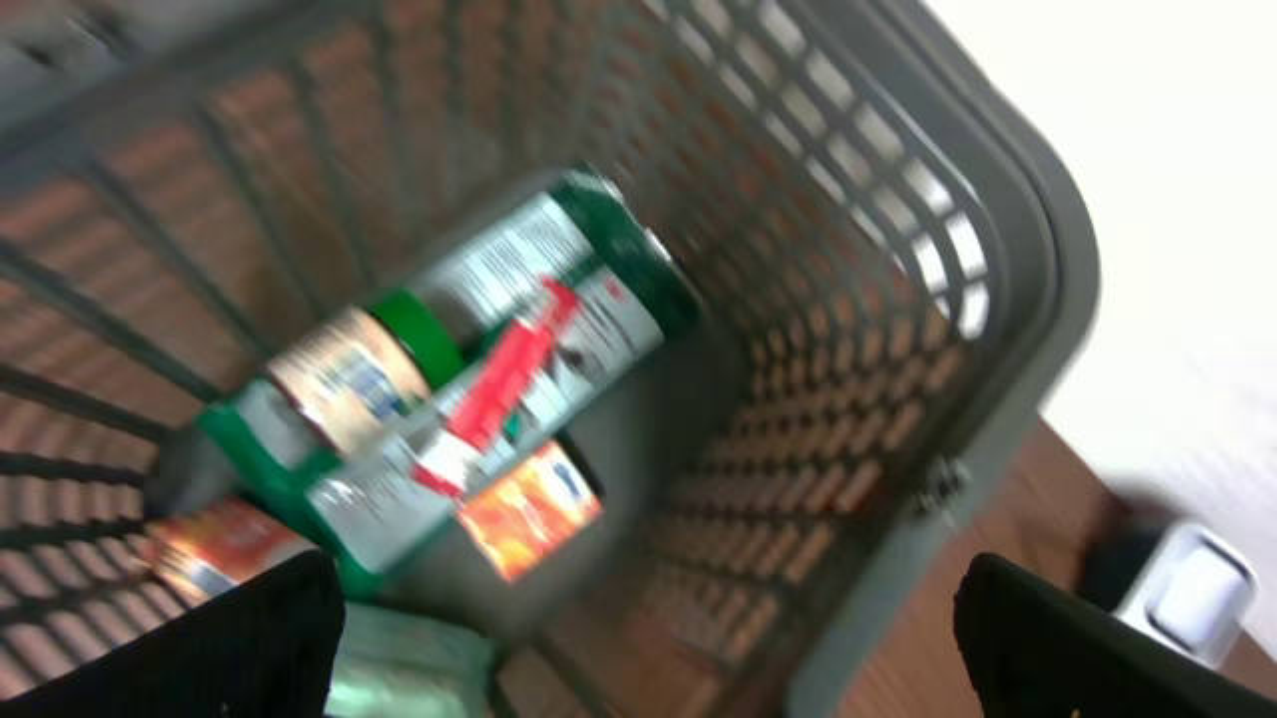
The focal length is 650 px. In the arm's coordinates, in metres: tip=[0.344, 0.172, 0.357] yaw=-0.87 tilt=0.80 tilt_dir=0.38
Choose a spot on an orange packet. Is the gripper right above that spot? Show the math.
Orange packet: at (539, 505)
Spot straight below the gripper: (470, 561)
Error right in the image ≈ 0.036 m
Error up in the image ≈ 0.034 m
Image right, in the arm's axes = (cos(yaw), sin(yaw)) = (cos(-0.87), sin(-0.87)) = (0.645, -0.764)
Image up, in the arm's axes = (-sin(yaw), cos(yaw)) = (0.764, 0.645)
Move = error right × image right + error up × image up = 0.036 × (0.645, -0.764) + 0.034 × (0.764, 0.645) = (0.049, -0.006) m
New position = tip + move = (0.344, 0.172) + (0.049, -0.006) = (0.393, 0.166) m
Distance to move = √(0.049² + (-0.006)²) = 0.049 m
Lined up (within 0.02 m)? 0.049 ≥ 0.02, so no
